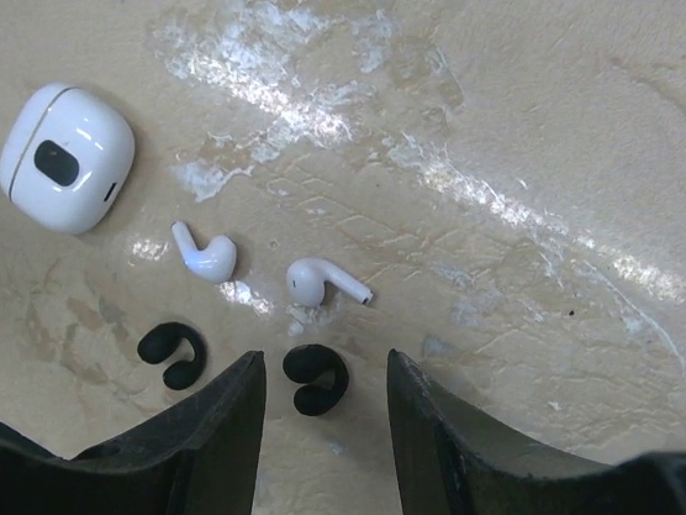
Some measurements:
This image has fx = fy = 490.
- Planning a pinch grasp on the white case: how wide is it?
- 0.04m
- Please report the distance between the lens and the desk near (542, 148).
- 0.16m
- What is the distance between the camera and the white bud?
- 0.18m
